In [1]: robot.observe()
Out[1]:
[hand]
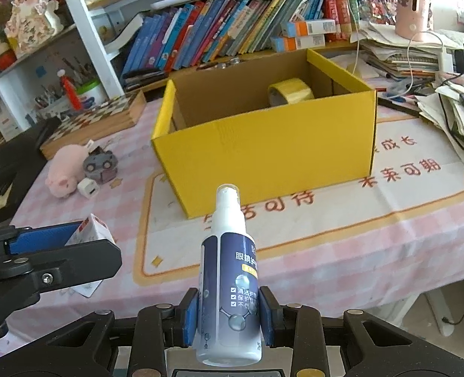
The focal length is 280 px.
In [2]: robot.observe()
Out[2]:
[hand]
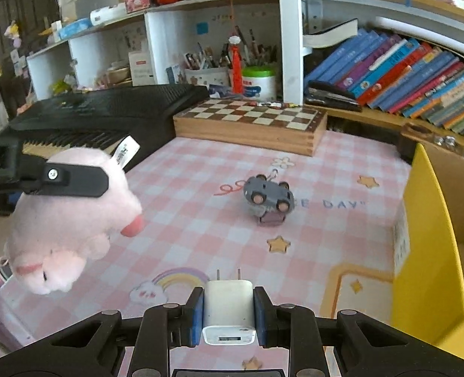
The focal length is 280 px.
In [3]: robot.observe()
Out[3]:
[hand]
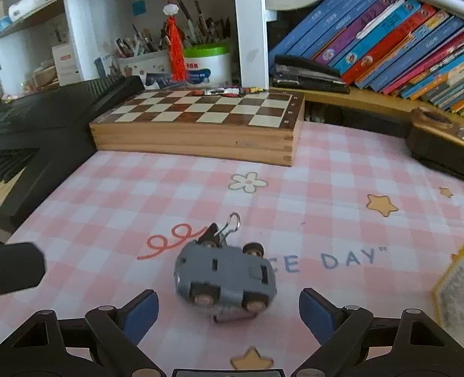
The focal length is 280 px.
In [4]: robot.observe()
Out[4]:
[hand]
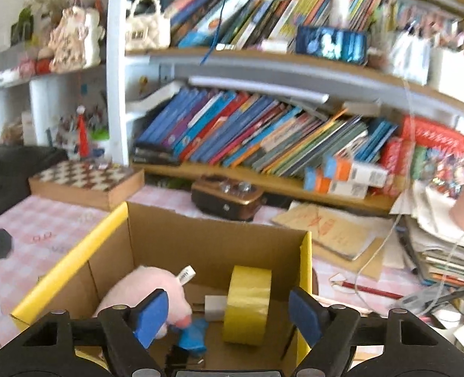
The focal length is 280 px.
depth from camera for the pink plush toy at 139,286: The pink plush toy at 139,286 appears at a camera distance of 25.6 cm.
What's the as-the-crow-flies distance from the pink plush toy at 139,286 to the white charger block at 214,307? The Euclidean distance from the pink plush toy at 139,286 to the white charger block at 214,307 measures 10.2 cm.
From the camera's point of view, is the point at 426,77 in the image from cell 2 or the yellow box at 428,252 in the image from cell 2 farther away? Of the yellow box at 428,252 in the image from cell 2 and the point at 426,77 in the image from cell 2, the more distant from the viewpoint is the point at 426,77 in the image from cell 2.
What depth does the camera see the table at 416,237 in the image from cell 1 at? The camera's distance to the table at 416,237 in the image from cell 1 comes out to 24.9 cm.
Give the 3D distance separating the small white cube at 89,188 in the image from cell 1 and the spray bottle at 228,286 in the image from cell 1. The distance separating the small white cube at 89,188 in the image from cell 1 and the spray bottle at 228,286 in the image from cell 1 is roughly 39.7 cm.
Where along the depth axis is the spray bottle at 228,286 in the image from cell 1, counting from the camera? The distance between the lens and the spray bottle at 228,286 in the image from cell 1 is 12.2 cm.
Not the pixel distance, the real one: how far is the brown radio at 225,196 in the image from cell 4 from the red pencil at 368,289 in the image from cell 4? Measured in 3D, the distance from the brown radio at 225,196 in the image from cell 4 to the red pencil at 368,289 in the image from cell 4 is 30.6 cm.
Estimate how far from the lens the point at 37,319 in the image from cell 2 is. The estimated depth of the point at 37,319 in the image from cell 2 from the camera is 22.6 cm.
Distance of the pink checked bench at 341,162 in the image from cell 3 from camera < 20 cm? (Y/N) N
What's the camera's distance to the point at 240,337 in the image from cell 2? The point at 240,337 in the image from cell 2 sits 10.8 cm from the camera.
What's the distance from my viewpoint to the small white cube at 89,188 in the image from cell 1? Relative to the camera, the small white cube at 89,188 in the image from cell 1 sits at a depth of 43.4 cm.
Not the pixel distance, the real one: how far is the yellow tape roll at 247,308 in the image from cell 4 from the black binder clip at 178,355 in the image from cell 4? Measured point to point, the yellow tape roll at 247,308 in the image from cell 4 and the black binder clip at 178,355 in the image from cell 4 are 9.3 cm apart.
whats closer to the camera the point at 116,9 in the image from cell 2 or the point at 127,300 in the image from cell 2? Comparing the point at 116,9 in the image from cell 2 and the point at 127,300 in the image from cell 2, the smaller distance from the camera belongs to the point at 127,300 in the image from cell 2.
